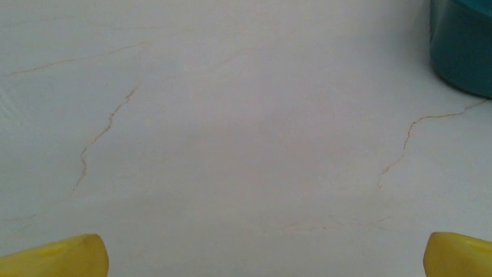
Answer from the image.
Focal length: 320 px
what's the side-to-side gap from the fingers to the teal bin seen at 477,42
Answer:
Right: 0.138 meters
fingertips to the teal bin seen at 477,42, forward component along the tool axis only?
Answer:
Approximately 0.139 meters
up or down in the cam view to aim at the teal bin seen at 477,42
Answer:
Up
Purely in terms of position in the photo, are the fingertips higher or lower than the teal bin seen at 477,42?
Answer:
Lower
